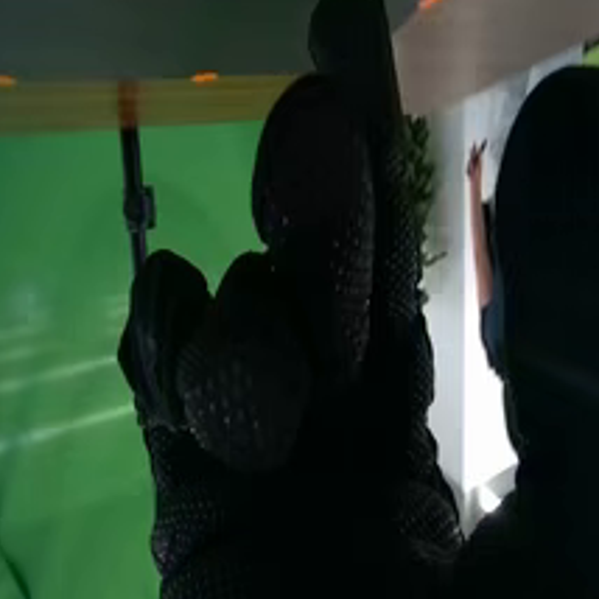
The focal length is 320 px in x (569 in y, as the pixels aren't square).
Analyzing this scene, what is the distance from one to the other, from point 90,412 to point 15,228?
0.418 metres

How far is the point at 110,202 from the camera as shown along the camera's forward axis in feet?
3.679

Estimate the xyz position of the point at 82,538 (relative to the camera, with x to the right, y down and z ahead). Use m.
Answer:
(-0.794, 0.492, 1.154)

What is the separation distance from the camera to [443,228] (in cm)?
230.5

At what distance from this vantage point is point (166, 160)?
1121 millimetres

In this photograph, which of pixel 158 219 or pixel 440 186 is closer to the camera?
pixel 158 219

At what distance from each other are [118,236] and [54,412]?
40.8 cm

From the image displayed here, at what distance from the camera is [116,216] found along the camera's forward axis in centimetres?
112.9

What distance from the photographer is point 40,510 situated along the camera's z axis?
1.105m

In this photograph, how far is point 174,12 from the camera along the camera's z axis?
205 millimetres

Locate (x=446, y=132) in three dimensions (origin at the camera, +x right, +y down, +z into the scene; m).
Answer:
(1.057, -0.676, 2.256)

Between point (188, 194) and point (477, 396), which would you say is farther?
point (477, 396)

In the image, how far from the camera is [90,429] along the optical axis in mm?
1140

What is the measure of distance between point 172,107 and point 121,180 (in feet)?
3.103

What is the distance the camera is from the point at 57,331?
1086 mm

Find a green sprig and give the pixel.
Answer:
(418,177)

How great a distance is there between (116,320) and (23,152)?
16.14 inches
